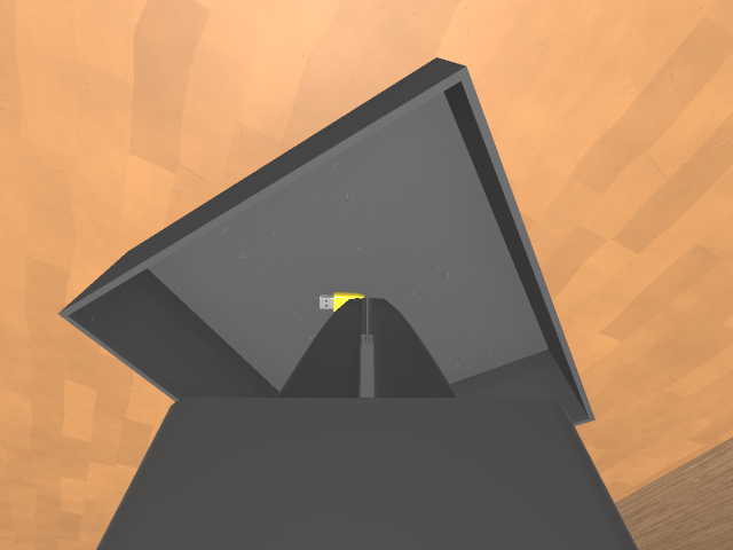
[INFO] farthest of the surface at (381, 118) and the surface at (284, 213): surface at (284, 213)
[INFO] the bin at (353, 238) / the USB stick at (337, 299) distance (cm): 5.6
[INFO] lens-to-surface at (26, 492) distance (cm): 50.3
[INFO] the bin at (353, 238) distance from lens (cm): 28.1
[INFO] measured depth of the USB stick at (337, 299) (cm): 30.4
